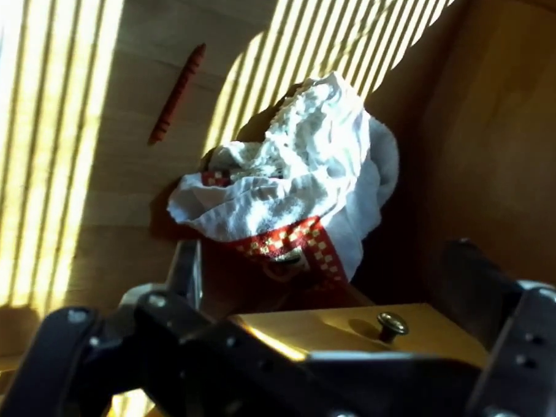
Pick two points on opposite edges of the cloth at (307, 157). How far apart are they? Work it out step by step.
True size ~ 18.2 cm
Edges: (248, 258), (350, 86)
Apparent size = sqrt((350 - 248)**2 + (258 - 86)**2) = 200 px
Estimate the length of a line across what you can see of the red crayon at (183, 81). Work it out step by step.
True size ~ 8.9 cm
Edges: (152, 143), (202, 44)
Apparent size = sqrt((202 - 152)**2 + (143 - 44)**2) = 111 px
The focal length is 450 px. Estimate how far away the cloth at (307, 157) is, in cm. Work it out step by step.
Distance from the camera = focal length * true size / apparent size = 450 * 18.2 / 200 = 41.0 cm
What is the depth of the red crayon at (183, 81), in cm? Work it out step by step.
Distance from the camera = focal length * true size / apparent size = 450 * 8.9 / 111 = 36.1 cm
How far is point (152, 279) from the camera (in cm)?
43.1
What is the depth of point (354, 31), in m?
0.432
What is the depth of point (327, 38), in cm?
42.0
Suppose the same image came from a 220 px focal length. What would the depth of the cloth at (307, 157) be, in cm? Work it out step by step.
Distance from the camera = focal length * true size / apparent size = 220 * 18.2 / 200 = 20.0 cm
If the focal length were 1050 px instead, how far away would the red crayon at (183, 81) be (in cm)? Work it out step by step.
Distance from the camera = focal length * true size / apparent size = 1050 * 8.9 / 111 = 84.2 cm
